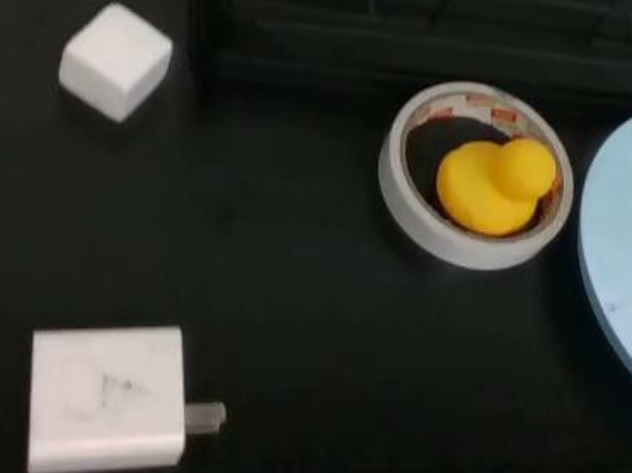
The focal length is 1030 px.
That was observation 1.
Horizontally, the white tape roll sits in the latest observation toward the right.
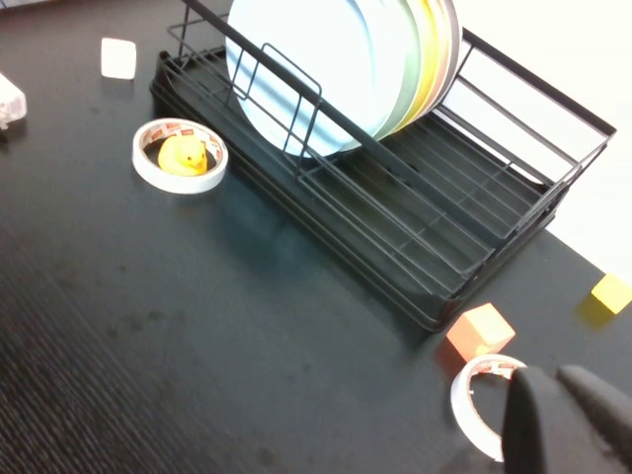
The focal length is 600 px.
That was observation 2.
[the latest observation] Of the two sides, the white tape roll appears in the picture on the left.
